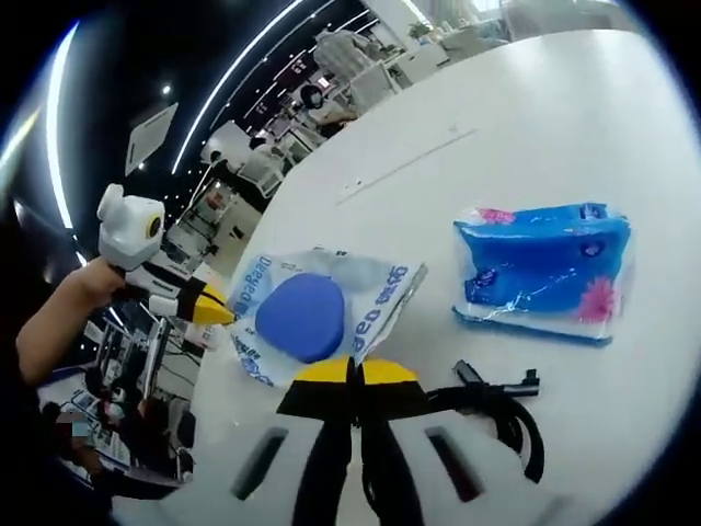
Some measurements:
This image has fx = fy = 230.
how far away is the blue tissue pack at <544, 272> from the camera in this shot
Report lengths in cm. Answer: 11.6 centimeters
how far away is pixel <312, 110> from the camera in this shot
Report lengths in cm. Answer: 205.3 centimeters
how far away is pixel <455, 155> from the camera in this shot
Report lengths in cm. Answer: 27.7 centimeters
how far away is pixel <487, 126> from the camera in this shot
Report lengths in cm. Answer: 26.2 centimeters
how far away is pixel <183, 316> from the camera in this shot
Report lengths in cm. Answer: 18.0 centimeters
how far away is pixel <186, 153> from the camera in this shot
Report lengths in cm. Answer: 415.5 centimeters
